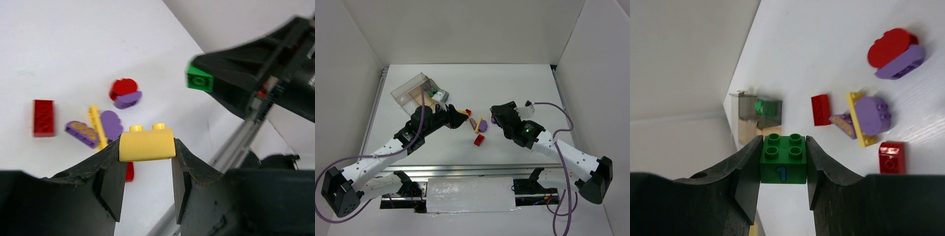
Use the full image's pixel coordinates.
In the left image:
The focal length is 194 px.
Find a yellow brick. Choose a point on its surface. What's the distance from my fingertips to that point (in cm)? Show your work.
Where the fingertips would meet: pixel (149, 141), depth ≈ 14.9 cm
Yellow brick: pixel (146, 144), depth ≈ 11.6 cm
Ahead = object depth − fingertip depth = 11.6 − 14.9 = -3.3 cm
Right of the fingertips ≈ 0.0 cm
Down from the fingertips ≈ -0.2 cm
Total distance = √(ahead² + right² + down²) = √((-3.3)² + 0.0² + (-0.2)²) = 3.3 cm
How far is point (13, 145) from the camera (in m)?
0.311
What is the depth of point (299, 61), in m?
0.183
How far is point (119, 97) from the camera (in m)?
0.413
